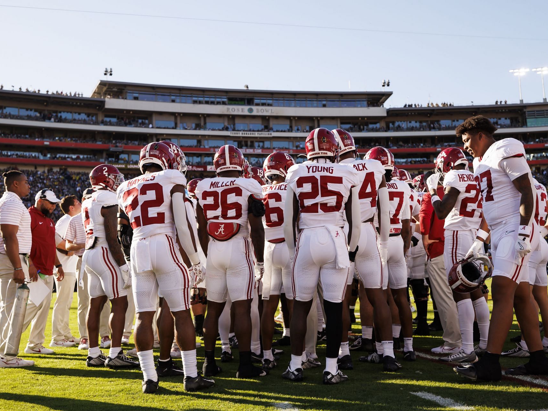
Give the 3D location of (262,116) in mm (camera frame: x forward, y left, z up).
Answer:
(55863, 1362, 10536)

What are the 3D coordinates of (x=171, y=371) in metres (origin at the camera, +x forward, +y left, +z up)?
(5.28, 1.14, -1.85)

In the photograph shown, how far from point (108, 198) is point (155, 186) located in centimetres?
148

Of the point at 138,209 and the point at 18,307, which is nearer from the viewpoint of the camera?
the point at 138,209

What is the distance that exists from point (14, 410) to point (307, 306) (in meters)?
2.76

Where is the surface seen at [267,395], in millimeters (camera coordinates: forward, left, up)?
(4215, 54, -1684)

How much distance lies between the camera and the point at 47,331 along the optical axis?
894cm

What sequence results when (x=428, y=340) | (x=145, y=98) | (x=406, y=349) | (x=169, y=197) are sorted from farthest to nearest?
1. (x=145, y=98)
2. (x=428, y=340)
3. (x=406, y=349)
4. (x=169, y=197)

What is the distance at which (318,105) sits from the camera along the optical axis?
189ft

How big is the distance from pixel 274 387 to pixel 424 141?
2219 inches

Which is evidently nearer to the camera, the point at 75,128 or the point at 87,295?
the point at 87,295

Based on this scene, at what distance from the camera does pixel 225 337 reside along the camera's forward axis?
6.07m

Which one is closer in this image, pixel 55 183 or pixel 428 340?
pixel 428 340

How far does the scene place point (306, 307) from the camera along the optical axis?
189 inches

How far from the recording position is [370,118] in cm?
5810

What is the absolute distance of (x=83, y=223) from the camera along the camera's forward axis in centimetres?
682

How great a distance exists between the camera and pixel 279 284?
5778mm

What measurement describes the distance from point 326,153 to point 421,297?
424 centimetres

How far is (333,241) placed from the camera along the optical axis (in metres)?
4.68

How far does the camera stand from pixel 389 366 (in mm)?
5005

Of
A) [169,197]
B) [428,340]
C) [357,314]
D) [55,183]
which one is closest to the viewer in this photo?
[169,197]

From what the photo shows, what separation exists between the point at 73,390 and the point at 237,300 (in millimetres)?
1813

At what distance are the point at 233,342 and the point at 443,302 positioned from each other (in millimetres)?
3077
